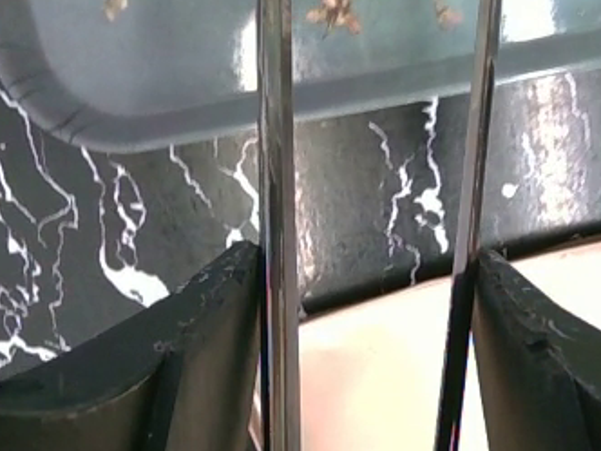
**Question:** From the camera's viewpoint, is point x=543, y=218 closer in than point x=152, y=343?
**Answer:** no

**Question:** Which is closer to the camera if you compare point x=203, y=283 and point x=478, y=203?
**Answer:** point x=203, y=283

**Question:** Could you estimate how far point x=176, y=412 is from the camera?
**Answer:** 0.087 meters

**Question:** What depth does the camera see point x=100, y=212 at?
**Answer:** 0.299 meters

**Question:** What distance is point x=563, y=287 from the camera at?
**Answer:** 0.271 meters

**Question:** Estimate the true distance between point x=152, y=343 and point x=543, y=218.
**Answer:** 0.207 meters

